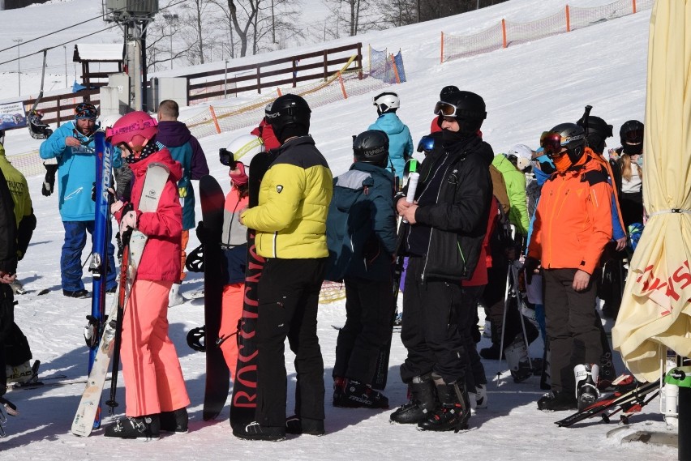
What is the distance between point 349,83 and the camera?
54021 millimetres

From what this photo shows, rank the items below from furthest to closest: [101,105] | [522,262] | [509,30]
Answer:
1. [509,30]
2. [101,105]
3. [522,262]

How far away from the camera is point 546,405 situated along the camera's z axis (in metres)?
11.6

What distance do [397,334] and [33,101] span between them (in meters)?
40.7

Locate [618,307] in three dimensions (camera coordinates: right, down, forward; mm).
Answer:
(2258, 637, 14889)

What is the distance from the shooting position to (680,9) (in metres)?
8.56

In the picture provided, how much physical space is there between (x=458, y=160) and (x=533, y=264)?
2.15 m

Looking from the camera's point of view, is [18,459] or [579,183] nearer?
[18,459]

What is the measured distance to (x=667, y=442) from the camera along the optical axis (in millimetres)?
9570

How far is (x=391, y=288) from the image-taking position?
12027mm

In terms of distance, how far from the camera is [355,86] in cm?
5229

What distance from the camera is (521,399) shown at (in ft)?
40.9

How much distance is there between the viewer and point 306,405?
33.6 feet

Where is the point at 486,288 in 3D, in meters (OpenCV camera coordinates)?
(1.10, 0.46, 14.12)

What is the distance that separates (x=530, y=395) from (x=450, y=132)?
2.80 meters

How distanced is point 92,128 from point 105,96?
28149 millimetres

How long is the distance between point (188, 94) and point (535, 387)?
4625cm

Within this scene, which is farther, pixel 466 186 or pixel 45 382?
pixel 45 382

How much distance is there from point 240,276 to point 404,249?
124 centimetres

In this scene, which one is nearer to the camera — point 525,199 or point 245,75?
point 525,199

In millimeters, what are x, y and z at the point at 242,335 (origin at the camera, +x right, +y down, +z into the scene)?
(-585, 597, 10266)

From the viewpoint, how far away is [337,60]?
200 ft

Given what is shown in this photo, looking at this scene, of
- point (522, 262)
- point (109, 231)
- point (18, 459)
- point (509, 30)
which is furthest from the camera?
point (509, 30)
